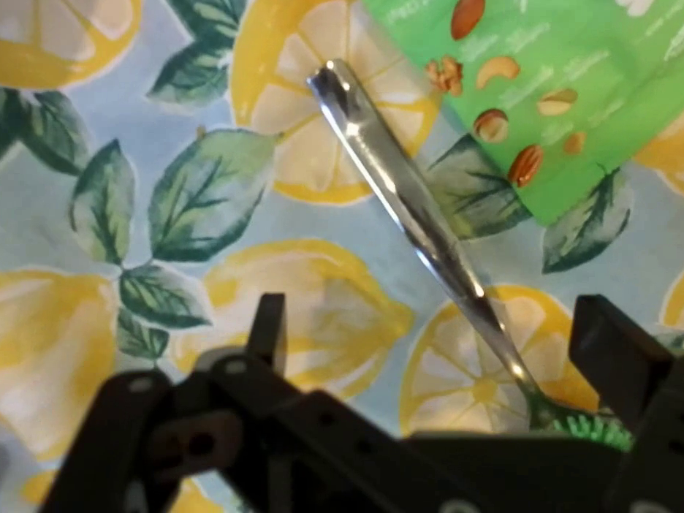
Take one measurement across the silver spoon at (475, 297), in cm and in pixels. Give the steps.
Real size: about 15.6 cm
Edge pixels: (317, 71), (566, 427)
Size in the image = sqrt((566 - 317)^2 + (427 - 71)^2) = 434 px
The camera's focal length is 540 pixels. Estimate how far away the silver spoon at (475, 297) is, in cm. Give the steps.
Depth = focal length * real size / size in the image = 540 * 15.6 / 434 = 19.4 cm
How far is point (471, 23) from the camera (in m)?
0.161
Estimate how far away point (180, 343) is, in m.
0.200
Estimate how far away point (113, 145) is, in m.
0.190
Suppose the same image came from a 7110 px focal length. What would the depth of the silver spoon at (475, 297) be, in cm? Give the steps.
Depth = focal length * real size / size in the image = 7110 * 15.6 / 434 = 255.6 cm
